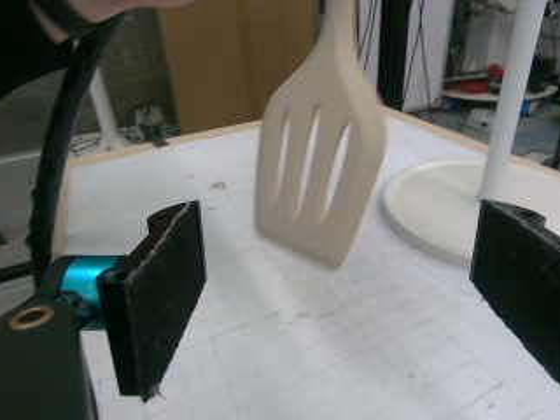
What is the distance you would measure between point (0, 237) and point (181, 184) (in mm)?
1527

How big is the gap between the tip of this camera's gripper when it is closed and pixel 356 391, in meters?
0.151

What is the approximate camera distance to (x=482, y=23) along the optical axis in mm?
2665

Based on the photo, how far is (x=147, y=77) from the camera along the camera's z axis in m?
2.099

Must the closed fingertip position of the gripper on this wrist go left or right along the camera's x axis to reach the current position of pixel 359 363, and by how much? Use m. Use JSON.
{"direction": "right", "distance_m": 0.036}

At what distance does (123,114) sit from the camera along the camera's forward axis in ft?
7.068

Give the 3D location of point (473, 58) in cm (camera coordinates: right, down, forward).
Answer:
(147.5, -115.5, 281.1)

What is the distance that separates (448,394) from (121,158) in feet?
1.710

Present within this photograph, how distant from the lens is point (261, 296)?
0.296 meters

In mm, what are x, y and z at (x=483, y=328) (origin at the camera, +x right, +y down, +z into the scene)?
(139, 80, 251)

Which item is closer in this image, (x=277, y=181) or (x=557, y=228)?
(x=277, y=181)

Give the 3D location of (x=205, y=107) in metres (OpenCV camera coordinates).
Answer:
(-0.336, -0.466, 1.749)

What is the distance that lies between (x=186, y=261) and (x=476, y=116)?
284.6 cm

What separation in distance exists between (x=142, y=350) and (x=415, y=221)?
316mm

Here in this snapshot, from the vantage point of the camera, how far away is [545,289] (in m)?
0.073

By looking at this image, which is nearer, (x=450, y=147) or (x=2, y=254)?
(x=450, y=147)

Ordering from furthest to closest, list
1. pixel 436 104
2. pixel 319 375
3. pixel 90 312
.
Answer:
pixel 436 104, pixel 319 375, pixel 90 312

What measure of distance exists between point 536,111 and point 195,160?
2860 mm

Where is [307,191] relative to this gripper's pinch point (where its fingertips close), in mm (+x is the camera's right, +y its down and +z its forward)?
(0, -16, 83)

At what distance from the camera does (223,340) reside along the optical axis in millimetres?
263

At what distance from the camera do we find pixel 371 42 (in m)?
1.410

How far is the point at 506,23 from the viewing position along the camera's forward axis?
8.560 ft

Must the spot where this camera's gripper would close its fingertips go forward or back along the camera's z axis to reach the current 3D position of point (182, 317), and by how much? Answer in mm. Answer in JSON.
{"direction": "back", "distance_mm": 23}

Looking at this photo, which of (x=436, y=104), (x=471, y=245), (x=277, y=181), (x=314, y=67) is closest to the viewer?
(x=314, y=67)

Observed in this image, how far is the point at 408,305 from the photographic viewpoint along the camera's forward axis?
0.274 meters

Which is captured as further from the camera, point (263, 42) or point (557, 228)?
point (263, 42)

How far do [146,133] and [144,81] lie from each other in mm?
287
